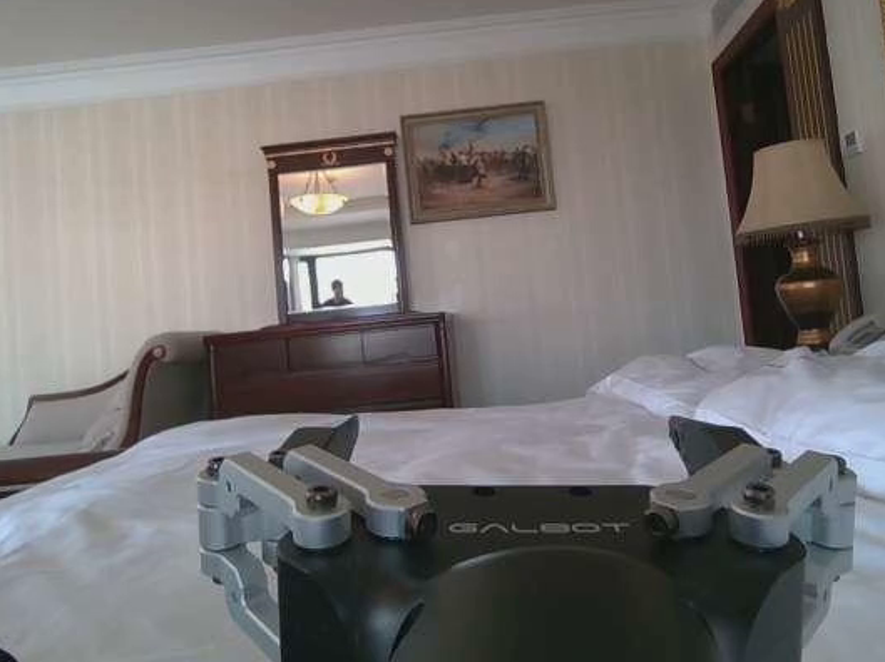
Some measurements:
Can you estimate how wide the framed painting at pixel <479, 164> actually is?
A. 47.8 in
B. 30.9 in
B
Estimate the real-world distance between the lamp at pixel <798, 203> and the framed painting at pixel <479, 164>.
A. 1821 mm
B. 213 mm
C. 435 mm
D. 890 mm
A
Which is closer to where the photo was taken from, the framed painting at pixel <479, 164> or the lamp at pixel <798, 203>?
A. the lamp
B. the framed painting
A
